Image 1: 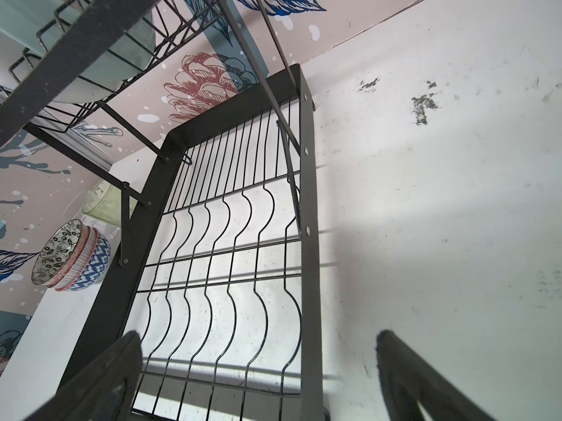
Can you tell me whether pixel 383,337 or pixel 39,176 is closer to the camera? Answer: pixel 383,337
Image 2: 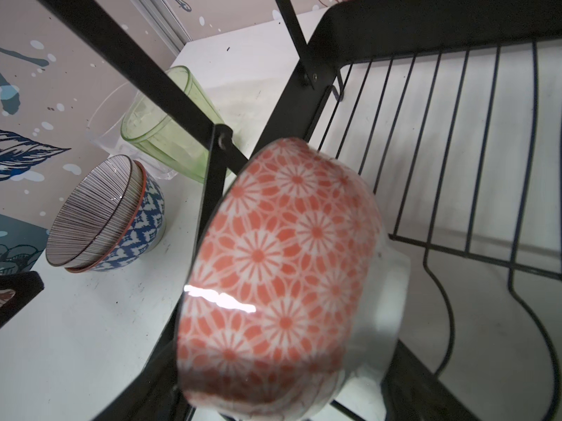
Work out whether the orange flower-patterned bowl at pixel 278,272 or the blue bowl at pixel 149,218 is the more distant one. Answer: the blue bowl
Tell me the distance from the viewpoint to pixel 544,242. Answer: about 11.1 cm
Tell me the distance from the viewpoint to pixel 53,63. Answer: about 41.3 cm
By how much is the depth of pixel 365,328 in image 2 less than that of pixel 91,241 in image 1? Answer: 32.0 cm
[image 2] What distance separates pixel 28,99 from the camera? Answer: about 39.9 cm
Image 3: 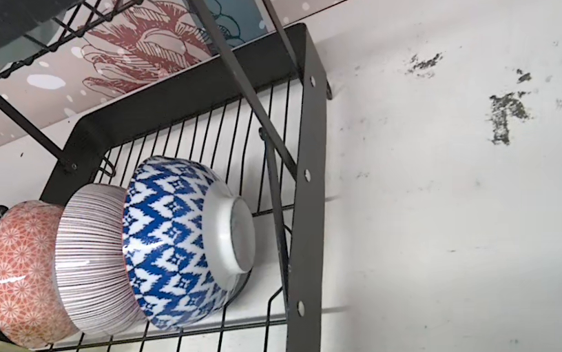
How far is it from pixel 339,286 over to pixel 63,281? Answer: about 18.9 cm
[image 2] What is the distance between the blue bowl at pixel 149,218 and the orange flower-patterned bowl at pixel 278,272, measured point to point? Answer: about 20.9 cm
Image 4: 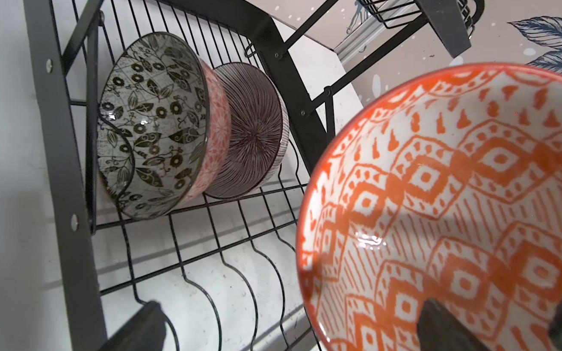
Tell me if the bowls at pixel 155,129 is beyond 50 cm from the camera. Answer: nope
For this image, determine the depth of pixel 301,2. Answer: about 64.5 cm
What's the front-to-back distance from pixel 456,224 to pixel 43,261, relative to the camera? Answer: about 5.5 cm
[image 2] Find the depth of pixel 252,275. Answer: about 6.5 cm
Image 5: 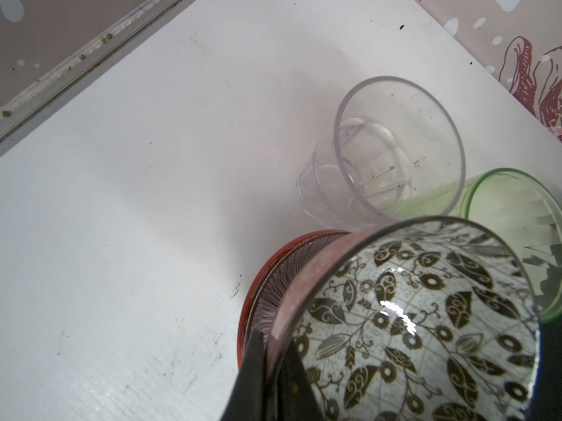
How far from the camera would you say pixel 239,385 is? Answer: about 6.7 cm
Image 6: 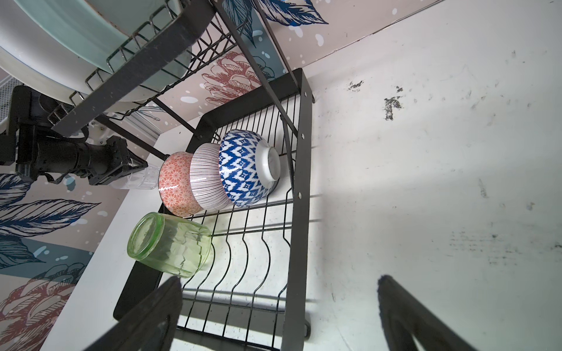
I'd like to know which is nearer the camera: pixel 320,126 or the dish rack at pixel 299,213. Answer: the dish rack at pixel 299,213
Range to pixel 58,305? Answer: about 56.0 cm
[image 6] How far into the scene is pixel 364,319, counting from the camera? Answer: about 20.1 cm
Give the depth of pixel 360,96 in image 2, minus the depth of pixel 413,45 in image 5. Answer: -7.9 cm
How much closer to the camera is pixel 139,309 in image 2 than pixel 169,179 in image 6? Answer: 8.0 cm
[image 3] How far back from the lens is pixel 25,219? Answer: about 34.1 cm
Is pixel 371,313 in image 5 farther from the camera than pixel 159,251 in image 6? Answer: nope
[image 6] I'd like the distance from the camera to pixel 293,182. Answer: about 24.8 cm
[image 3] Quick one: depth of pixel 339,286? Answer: about 32.3 cm
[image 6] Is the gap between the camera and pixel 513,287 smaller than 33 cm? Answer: yep
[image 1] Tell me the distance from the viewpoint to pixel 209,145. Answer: about 44.6 cm
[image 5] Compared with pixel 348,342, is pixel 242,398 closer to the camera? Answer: yep
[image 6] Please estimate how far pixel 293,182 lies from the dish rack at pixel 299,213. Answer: about 3.6 cm
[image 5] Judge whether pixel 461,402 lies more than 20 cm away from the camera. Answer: nope
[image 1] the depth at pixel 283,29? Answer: about 46.4 cm
